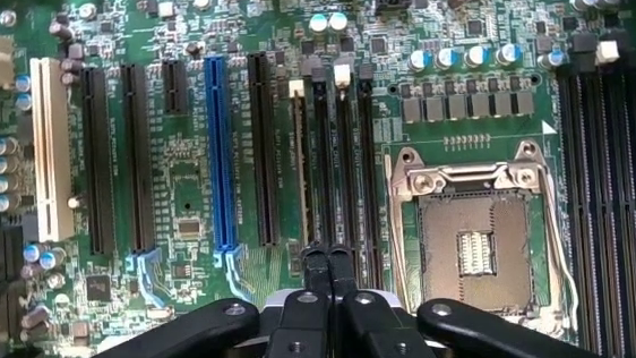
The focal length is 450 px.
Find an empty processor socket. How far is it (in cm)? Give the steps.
Location: (475, 246)
Edge pixels: (422, 255), (527, 250)
Apparent size = sqrt((527 - 422)^2 + (255 - 250)^2) = 105 px
True size ≈ 4.8 cm
Distance = focal length * true size / apparent size = 450 * 4.8 / 105 = 20.6 cm
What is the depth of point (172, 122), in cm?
21.8
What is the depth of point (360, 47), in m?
0.213
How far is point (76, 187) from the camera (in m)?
0.220
